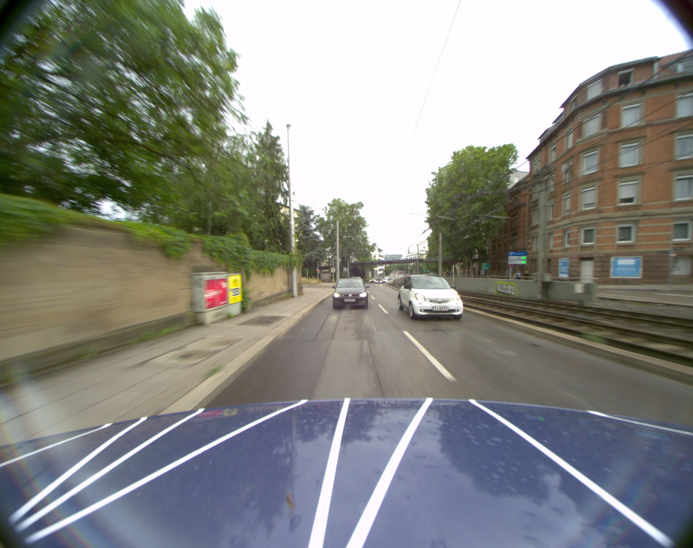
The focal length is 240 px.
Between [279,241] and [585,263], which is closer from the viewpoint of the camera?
[279,241]

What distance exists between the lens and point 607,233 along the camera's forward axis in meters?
22.1

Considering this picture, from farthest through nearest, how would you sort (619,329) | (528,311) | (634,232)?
(634,232), (528,311), (619,329)

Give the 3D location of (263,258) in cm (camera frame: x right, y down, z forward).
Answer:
(-387, -82, 1112)

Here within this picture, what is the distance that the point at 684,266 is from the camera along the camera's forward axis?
66.7 feet

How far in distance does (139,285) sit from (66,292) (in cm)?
130

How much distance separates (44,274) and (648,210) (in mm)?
35361

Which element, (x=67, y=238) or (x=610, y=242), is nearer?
(x=67, y=238)

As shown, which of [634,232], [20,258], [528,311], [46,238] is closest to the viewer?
[20,258]

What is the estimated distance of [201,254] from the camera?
7123mm

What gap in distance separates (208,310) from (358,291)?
693 centimetres

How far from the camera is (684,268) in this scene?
20.3 metres

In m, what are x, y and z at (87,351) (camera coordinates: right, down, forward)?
(-4.44, 1.28, 4.14)

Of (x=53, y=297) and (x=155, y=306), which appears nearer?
(x=53, y=297)

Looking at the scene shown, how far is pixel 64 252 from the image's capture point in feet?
12.7

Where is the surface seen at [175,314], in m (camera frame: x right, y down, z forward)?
(-4.37, 0.94, 6.18)

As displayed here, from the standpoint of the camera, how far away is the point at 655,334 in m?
6.74

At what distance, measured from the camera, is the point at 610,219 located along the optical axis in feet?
72.1

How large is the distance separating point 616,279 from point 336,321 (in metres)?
28.0

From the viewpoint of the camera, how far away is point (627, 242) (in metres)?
21.8

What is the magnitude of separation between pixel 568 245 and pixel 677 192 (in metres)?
7.78

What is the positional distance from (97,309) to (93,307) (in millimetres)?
75

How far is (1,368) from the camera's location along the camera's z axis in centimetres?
318
